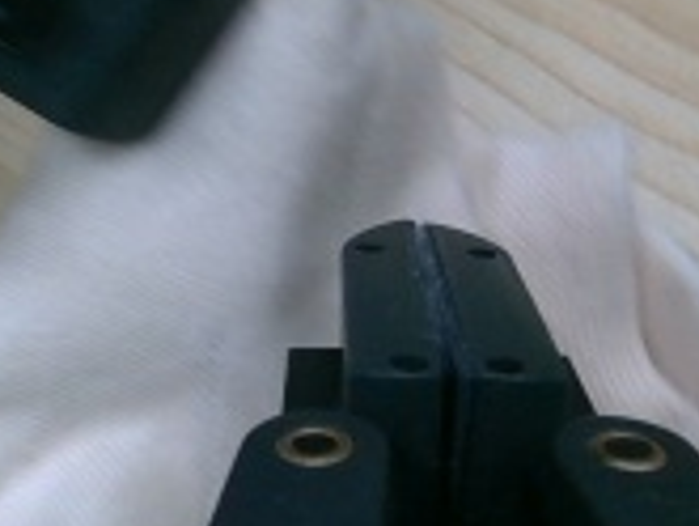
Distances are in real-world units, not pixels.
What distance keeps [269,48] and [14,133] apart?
83mm

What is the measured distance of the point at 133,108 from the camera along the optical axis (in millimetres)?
89

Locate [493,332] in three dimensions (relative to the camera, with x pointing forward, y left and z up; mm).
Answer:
(79, -12, -6)

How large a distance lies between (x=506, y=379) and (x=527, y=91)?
0.097 meters

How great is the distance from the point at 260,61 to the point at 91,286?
28 mm

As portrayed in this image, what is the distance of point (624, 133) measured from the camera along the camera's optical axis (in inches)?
5.48

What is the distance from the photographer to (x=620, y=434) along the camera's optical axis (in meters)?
0.071

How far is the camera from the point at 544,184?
121mm

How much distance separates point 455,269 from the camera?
0.091 m

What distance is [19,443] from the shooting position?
0.098 m

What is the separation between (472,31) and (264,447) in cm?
11.8

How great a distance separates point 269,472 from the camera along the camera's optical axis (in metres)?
0.063

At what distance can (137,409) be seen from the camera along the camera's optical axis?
0.100 m

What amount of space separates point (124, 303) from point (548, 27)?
104mm

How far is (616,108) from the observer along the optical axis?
15.7 centimetres

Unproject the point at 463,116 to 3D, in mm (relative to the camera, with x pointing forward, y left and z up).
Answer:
(152, -19, 24)

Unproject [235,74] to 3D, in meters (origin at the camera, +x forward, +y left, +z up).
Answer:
(0.092, 0.011, 0.019)
